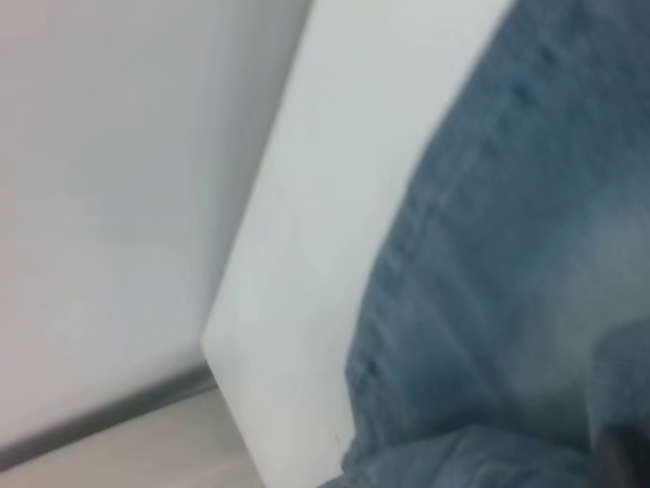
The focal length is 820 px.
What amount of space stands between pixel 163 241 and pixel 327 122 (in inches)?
10.88

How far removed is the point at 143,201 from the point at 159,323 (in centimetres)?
25.8

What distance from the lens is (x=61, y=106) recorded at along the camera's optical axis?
0.481m

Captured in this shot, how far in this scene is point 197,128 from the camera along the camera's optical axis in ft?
1.865

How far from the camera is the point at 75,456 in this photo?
3.112 feet

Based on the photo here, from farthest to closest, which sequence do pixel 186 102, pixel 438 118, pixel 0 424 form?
pixel 0 424, pixel 186 102, pixel 438 118

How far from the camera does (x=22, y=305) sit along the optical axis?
66.8 cm

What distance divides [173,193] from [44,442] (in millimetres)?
506

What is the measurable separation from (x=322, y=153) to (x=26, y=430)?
617 mm

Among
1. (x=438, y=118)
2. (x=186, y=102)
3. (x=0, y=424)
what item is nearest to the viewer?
(x=438, y=118)

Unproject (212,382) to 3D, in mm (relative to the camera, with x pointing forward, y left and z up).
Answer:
(1064, 144, -179)

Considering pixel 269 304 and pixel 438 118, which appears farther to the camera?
pixel 269 304

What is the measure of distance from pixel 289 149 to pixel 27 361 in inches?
15.26

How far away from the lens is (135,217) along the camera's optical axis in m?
0.634

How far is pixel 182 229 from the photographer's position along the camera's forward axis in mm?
691

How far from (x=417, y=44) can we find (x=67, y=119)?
237 mm

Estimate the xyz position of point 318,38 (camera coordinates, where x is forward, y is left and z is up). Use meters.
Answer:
(0.434, 0.003, 0.107)

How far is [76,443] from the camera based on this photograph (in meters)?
0.960

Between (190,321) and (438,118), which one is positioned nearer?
(438,118)

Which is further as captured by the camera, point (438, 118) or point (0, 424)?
point (0, 424)

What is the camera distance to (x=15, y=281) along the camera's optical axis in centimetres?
63.0

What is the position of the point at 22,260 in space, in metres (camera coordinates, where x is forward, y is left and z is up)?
(0.609, 0.218, -0.012)

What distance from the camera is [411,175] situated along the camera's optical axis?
0.390 m
